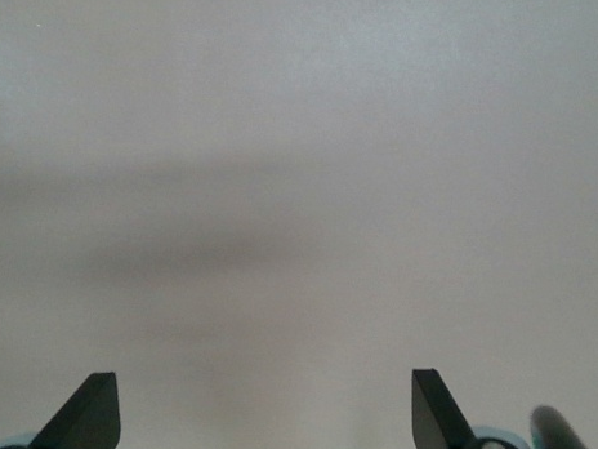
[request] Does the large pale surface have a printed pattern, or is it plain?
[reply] Plain, with only soft shading
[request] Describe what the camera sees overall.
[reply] A plain, greyish-beige surface fills almost the whole view, with soft shadows on the left and a brighter patch near the top. Two dark gripper fingertips poke in along the bottom edge, and no separate objects are lying on the surface.
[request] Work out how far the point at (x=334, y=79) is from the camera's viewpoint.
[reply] ~0.582 m
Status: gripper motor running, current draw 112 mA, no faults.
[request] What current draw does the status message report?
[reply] 112 mA
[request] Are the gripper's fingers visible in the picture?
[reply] Yes, along the bottom edge.
